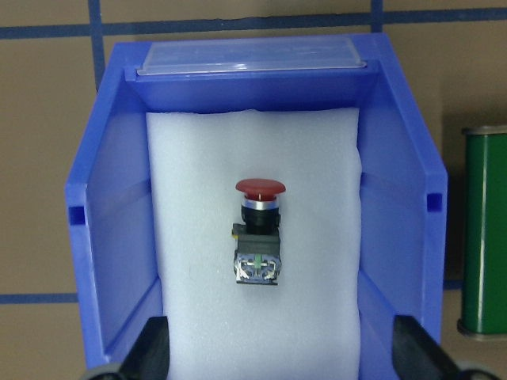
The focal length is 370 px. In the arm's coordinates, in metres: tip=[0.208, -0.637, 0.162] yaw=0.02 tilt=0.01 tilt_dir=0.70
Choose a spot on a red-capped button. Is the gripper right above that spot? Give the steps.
Red-capped button: at (259, 229)
Spot straight below the gripper: (271, 251)
Error right in the picture ≈ -0.010 m
Error up in the picture ≈ 0.016 m
Picture right, in the arm's axes = (cos(yaw), sin(yaw)) = (cos(0.02), sin(0.02)) = (1.000, 0.020)
Picture up, in the arm's axes = (-sin(yaw), cos(yaw)) = (-0.020, 1.000)
Move = error right * picture right + error up * picture up = -0.010 * (1.000, 0.020) + 0.016 * (-0.020, 1.000) = (-0.010, 0.016) m
Target = tip + move = (0.208, -0.637) + (-0.010, 0.016) = (0.198, -0.621) m
Length of the move = sqrt((-0.010)^2 + 0.016^2) = 0.019 m
Lined up (within 0.02 m)? 0.019 < 0.02, so yes
